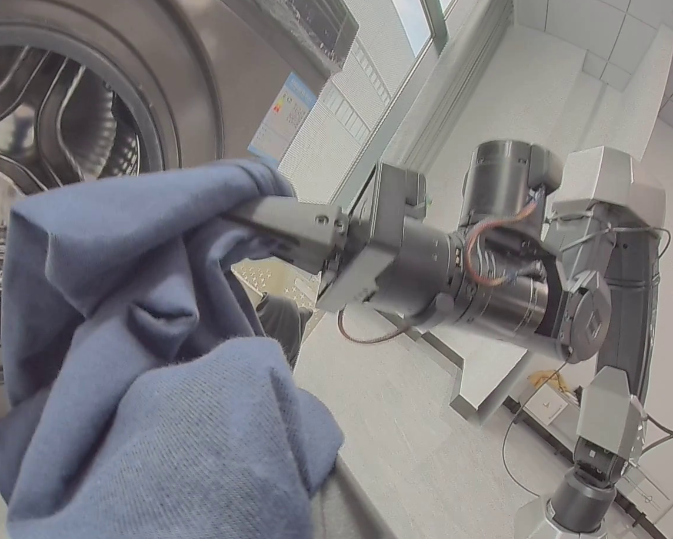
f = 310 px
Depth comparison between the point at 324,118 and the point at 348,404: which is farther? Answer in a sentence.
That would be the point at 324,118.

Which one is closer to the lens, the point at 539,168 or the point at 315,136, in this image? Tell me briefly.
the point at 539,168

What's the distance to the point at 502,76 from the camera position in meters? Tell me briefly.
2.12 m or so.

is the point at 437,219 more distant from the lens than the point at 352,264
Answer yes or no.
Yes.

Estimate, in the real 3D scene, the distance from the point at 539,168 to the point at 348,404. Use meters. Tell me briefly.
Straight line: 1.12 m.

